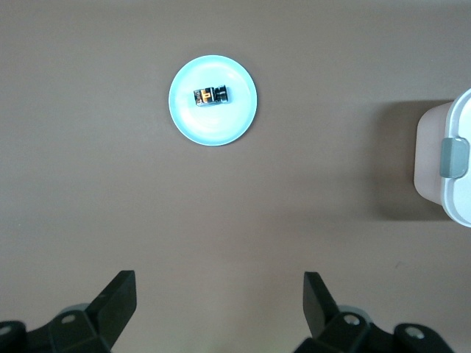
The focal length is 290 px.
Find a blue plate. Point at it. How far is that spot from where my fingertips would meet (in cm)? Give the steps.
Where the fingertips would meet: pixel (219, 287), depth ≈ 16.4 cm
Blue plate: pixel (213, 125), depth ≈ 61.1 cm
Forward = object depth - fingertip depth = 61.1 - 16.4 = 44.7 cm
Right of the fingertips ≈ -4.1 cm
Down from the fingertips ≈ -17.8 cm
Distance = sqrt(forward^2 + right^2 + down^2) = sqrt(44.7^2 + (-4.1)^2 + (-17.8)^2) = 48.3 cm
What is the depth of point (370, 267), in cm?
64.2
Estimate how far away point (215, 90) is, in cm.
58.0
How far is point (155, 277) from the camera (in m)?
0.668
